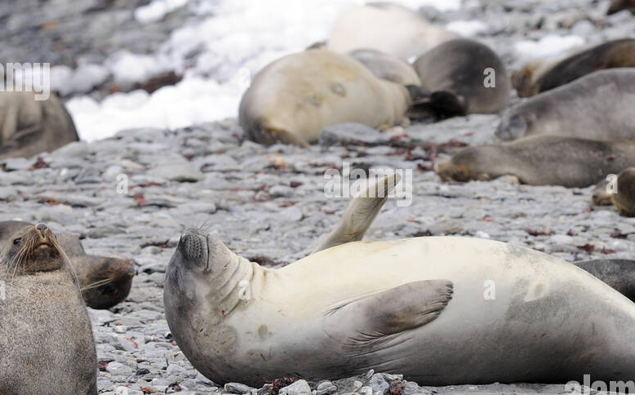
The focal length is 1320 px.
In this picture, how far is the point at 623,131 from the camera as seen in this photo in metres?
9.52

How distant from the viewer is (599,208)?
7.84 meters

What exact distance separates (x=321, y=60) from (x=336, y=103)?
534 mm

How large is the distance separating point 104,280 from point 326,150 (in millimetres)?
4285

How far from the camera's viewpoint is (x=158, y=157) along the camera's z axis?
9377mm

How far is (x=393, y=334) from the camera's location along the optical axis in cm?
426

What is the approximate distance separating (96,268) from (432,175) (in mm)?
3648

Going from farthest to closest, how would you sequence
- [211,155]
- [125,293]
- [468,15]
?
[468,15], [211,155], [125,293]

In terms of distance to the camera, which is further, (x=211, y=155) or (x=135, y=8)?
(x=135, y=8)

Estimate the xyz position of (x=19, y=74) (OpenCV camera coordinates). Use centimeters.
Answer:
(-343, -142, 1540)

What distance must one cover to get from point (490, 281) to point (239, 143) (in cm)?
600

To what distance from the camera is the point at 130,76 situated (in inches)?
570

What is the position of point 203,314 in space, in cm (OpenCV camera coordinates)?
(-37, 38, 434)

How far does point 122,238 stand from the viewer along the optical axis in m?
7.13

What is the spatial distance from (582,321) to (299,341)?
943 millimetres

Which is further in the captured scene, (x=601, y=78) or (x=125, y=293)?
(x=601, y=78)

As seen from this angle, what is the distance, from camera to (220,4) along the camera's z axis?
16.4 metres

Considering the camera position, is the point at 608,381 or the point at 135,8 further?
the point at 135,8

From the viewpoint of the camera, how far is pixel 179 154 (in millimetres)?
9616

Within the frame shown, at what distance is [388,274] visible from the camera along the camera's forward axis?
4.37 meters

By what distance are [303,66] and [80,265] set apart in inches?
202

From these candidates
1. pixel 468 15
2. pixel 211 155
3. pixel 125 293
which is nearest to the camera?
pixel 125 293

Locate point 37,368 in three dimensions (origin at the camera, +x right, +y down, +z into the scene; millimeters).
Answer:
(-717, 438, 3401)
